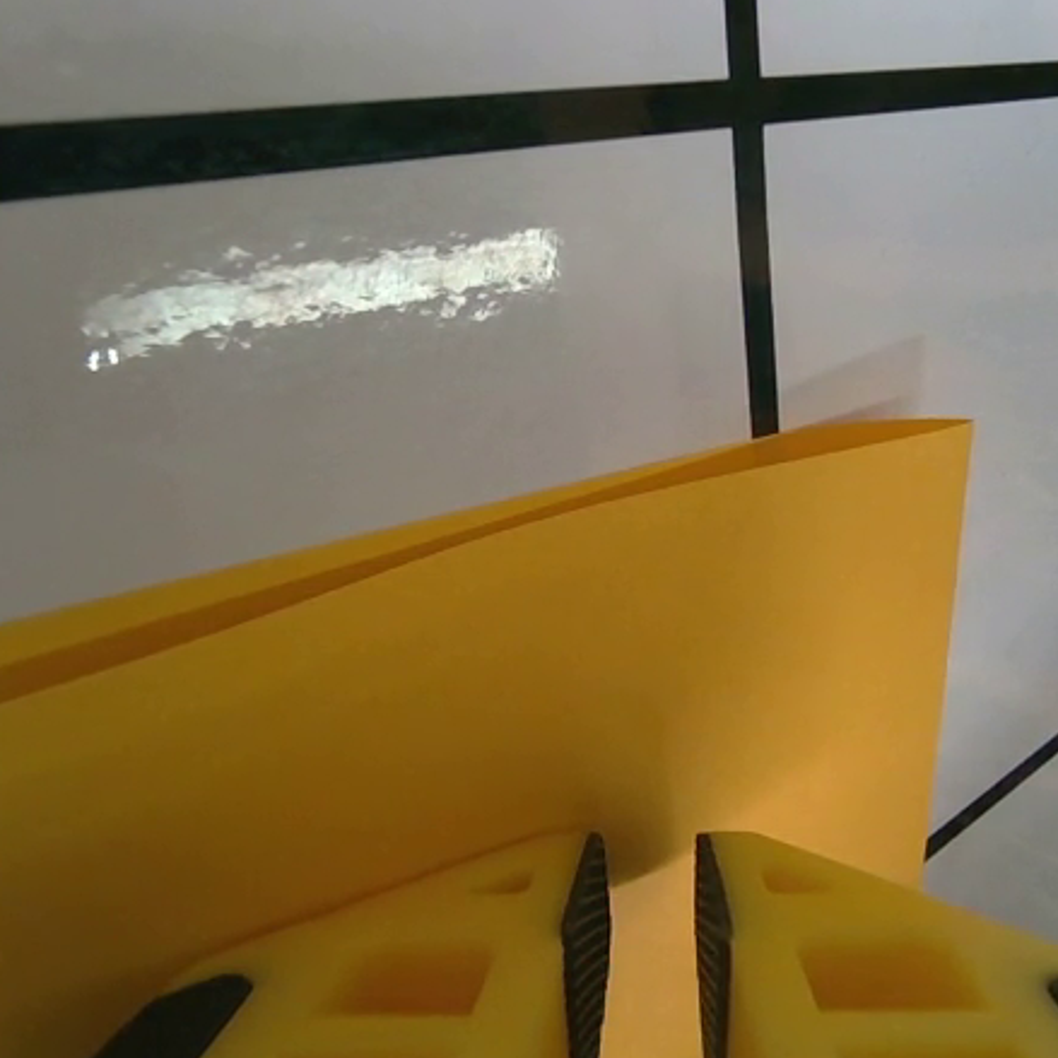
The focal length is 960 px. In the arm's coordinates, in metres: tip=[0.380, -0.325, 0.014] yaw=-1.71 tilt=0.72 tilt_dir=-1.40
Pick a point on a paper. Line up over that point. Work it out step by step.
Paper: at (473, 690)
Going straight down, the gripper lands at: (635, 864)
Gap right in the image ≈ -0.018 m
Gap up in the image ≈ 0.025 m
Image right, in the arm's axes = (cos(yaw), sin(yaw)) = (cos(-1.71), sin(-1.71)) = (-0.139, -0.990)
Image up, in the arm's axes = (-sin(yaw), cos(yaw)) = (0.990, -0.139)
Move = gap right · image right + gap up · image up = -0.018 · (-0.139, -0.990) + 0.025 · (0.990, -0.139) = (0.027, 0.014) m
Goal = tip + move = (0.380, -0.325) + (0.027, 0.014) = (0.407, -0.311) m
Distance to move = √(0.027² + 0.014²) = 0.030 m
Lined up before the move (within 0.02 m)? 0.030 ≥ 0.02, so no
